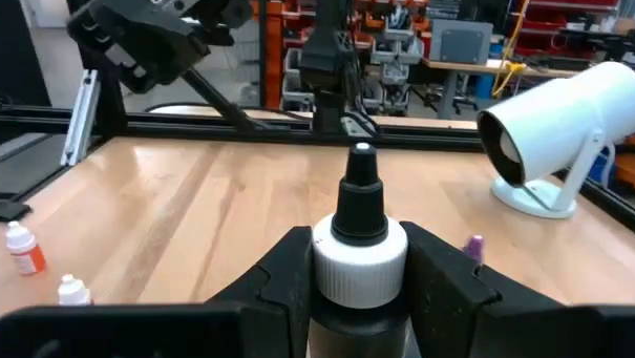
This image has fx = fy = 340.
Please tell me the depth of the dark food coloring bottle at x=360, y=261 as seen from the camera.
Options: 169 millimetres | 39 millimetres | 19 millimetres | 81 millimetres
81 millimetres
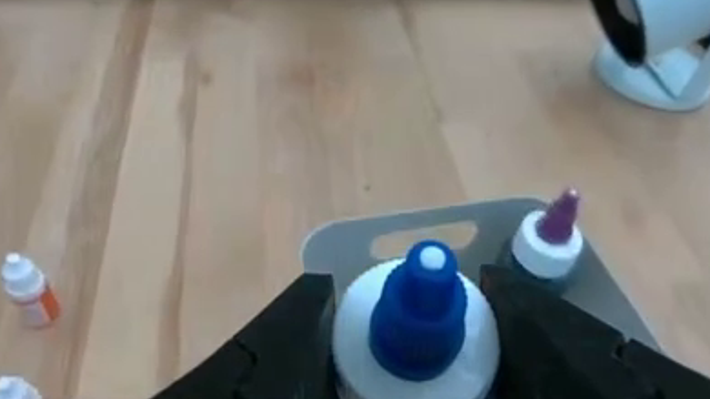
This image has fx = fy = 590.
Please tell me the depth of the blue-capped bottle at x=415, y=334 as seen from the camera.
Options: 49 millimetres | 84 millimetres | 252 millimetres | 146 millimetres
84 millimetres
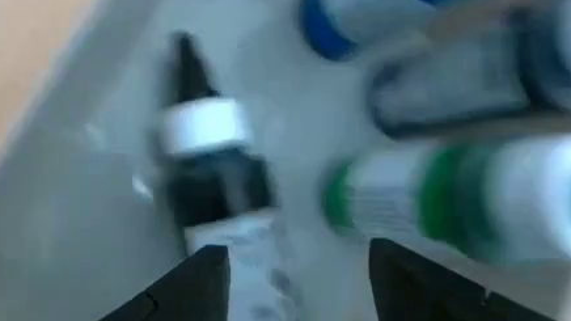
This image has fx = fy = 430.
Please tell me the depth of pixel x=318, y=22 as seen from the camera.
Options: 165 millimetres | 644 millimetres | 1271 millimetres | 326 millimetres
165 millimetres
